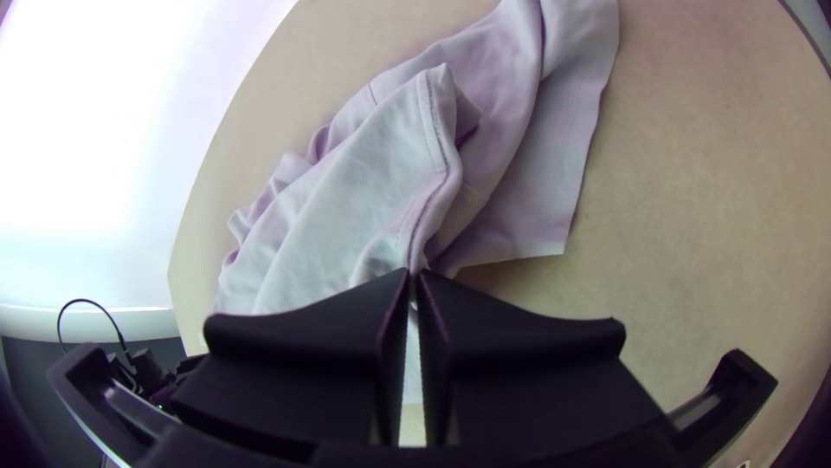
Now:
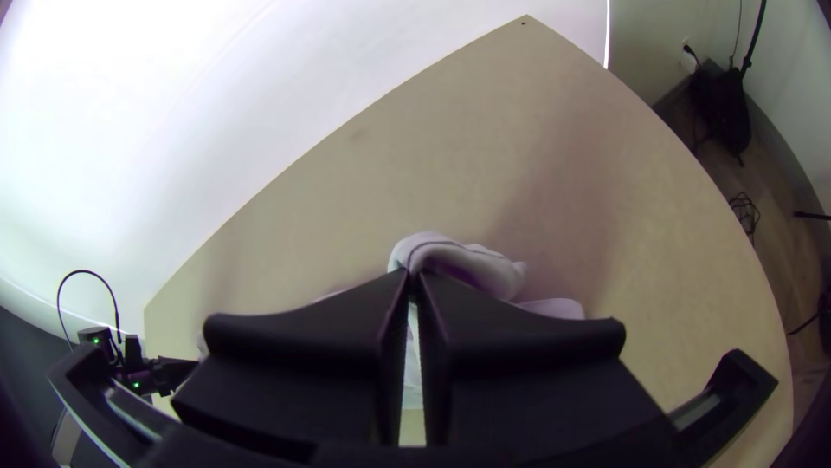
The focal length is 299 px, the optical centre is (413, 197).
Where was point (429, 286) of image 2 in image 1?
on the gripper
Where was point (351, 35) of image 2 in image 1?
out of view
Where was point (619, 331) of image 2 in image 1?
on the gripper
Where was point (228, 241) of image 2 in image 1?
[214, 160]
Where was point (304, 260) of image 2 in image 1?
[276, 138]
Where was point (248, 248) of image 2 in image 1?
[229, 156]
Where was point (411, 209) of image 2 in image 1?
[378, 31]
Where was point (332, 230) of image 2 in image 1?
[299, 91]
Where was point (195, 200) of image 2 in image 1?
[175, 131]
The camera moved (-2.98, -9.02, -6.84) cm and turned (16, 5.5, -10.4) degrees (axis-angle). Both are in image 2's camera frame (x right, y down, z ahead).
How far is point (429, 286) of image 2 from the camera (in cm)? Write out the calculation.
In image 1: it moves with the camera, so can't triangulate
Estimated depth ≈ 8.1 cm
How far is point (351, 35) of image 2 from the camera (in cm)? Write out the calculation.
In image 1: out of view, so can't triangulate
Estimated depth ≈ 35.3 cm
